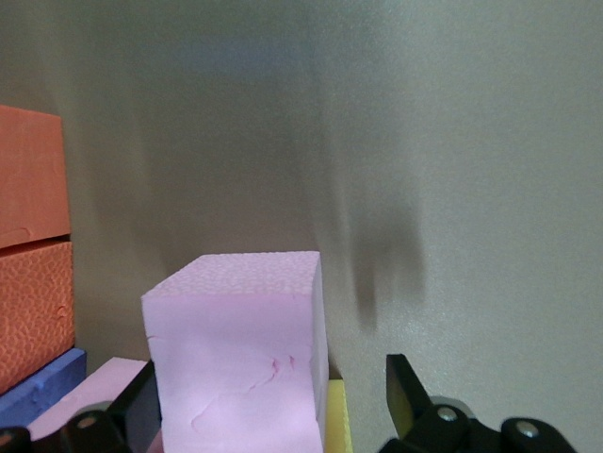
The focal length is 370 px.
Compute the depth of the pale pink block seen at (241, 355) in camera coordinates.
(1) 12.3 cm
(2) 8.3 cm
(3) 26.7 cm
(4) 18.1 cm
(1)
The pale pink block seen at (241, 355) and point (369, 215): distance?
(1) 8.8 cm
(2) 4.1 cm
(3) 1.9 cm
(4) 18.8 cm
(1)
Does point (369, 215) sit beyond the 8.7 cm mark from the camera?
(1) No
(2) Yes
(2)
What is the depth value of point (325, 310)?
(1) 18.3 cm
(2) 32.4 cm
(1)
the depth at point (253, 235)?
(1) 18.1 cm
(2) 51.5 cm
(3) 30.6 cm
(1)
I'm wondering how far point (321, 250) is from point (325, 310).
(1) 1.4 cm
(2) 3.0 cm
(2)
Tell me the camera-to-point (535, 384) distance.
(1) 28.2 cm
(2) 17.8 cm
(2)
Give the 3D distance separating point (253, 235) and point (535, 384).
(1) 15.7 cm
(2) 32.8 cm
(1)
